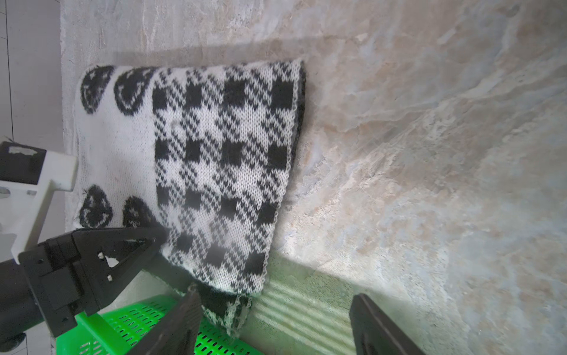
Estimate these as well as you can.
Prompt: distance gripper fingertips→the basket located at 105,334? Give it in centimetres.
Response: 19.5

